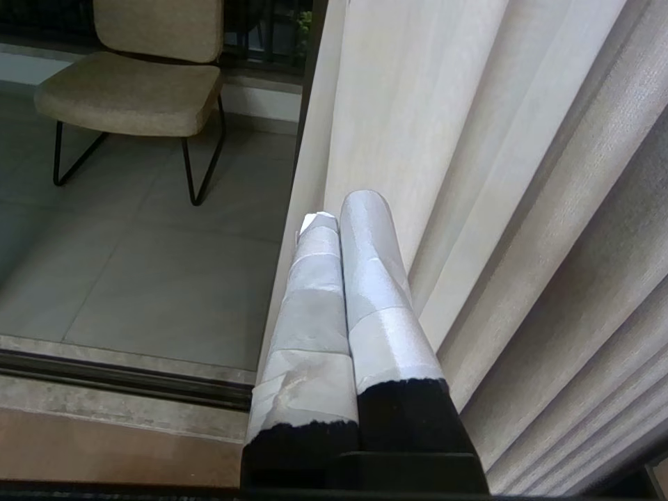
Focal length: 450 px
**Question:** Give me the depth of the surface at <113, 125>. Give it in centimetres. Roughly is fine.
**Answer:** 154cm

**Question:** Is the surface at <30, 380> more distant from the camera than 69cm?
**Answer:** Yes

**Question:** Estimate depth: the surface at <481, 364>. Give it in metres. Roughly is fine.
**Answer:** 0.51m

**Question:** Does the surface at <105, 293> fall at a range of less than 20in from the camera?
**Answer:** No

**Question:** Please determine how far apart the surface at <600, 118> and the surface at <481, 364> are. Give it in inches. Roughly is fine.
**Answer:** 11in

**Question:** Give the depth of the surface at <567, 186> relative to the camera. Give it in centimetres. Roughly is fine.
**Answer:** 37cm

